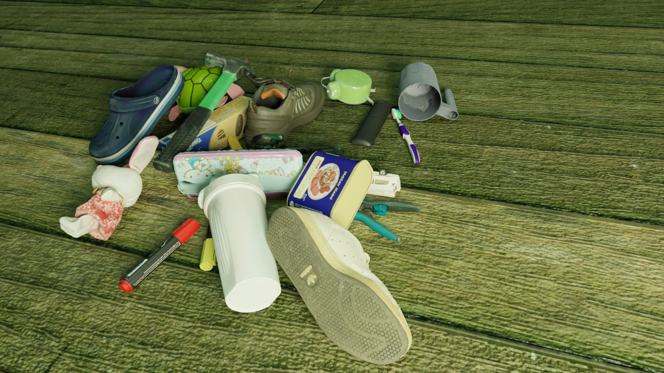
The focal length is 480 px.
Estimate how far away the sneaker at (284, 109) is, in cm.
93.2
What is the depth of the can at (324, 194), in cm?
73.9
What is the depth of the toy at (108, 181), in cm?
78.1
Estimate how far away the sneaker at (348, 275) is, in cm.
61.5
